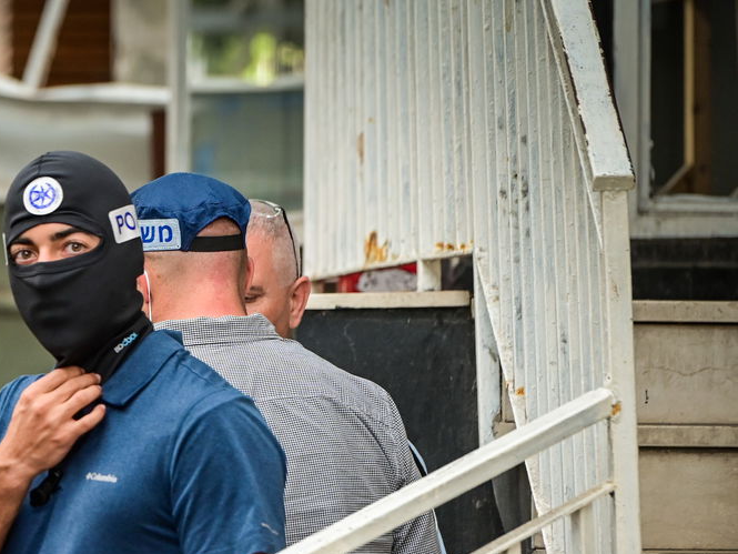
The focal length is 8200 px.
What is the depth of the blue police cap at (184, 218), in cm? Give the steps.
Edges: (135, 211), (250, 211)
Real size ≈ 14.9 cm
Size in pixels = 250 − 135 = 115 px
Depth = focal length × real size ÷ size in pixels = 8200 × 14.9 ÷ 115 = 1062.4 cm
